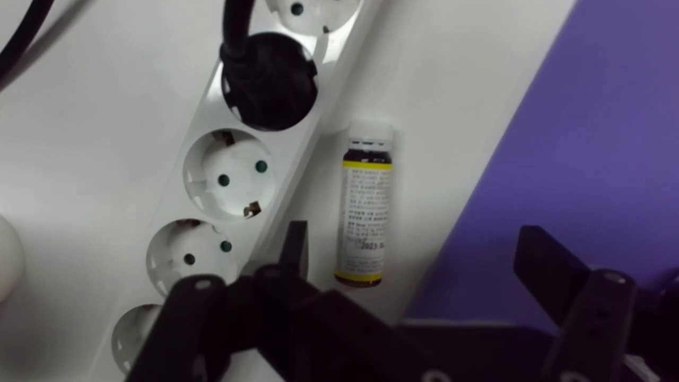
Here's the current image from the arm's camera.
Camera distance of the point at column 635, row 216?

roughly 194 mm

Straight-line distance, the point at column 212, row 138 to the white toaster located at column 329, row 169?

There isn't a white toaster in this view.

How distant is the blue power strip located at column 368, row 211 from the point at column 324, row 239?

The camera can't see the blue power strip from here.

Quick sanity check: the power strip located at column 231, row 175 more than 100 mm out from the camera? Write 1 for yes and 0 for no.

1

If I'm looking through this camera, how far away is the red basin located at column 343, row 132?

I can't see the red basin here.

